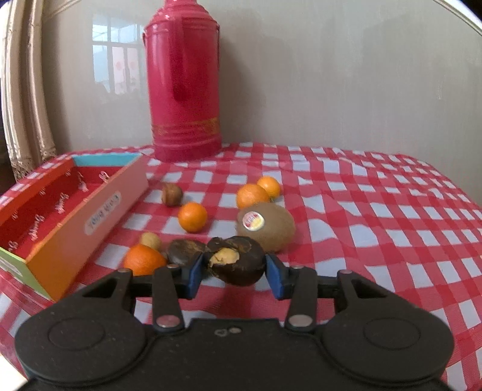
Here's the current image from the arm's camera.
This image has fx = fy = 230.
**Question:** What's the orange near (193, 215)'s width in millimeters? Roughly is fine.
**Answer:** 31 mm

**Question:** What's the z-distance of the round sticker near (253, 222) from the camera in millimeters? Roughly is fine.
**Answer:** 197 mm

**Question:** What's the depth to the brown nut-like fruit near (171, 196) in millimeters? Roughly is fine.
**Answer:** 275 mm

**Question:** From where this photo was taken, how far away is the orange near (193, 215) in millimeters? Roughly is fine.
**Answer:** 232 mm

